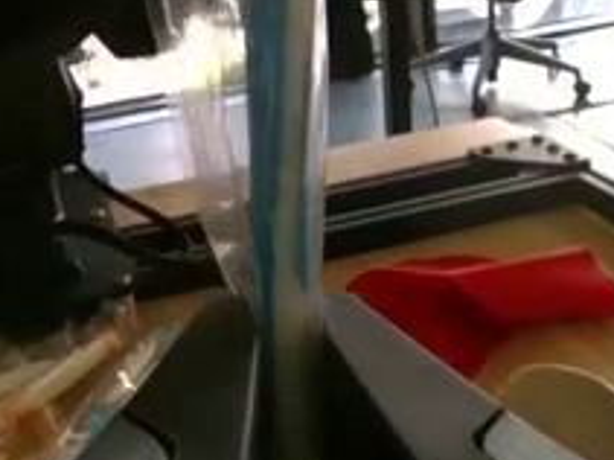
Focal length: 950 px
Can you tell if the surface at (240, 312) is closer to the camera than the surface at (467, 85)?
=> yes
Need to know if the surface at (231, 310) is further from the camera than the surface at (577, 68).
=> no
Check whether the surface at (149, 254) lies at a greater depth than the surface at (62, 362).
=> yes
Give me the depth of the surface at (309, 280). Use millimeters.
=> 95 mm from the camera.
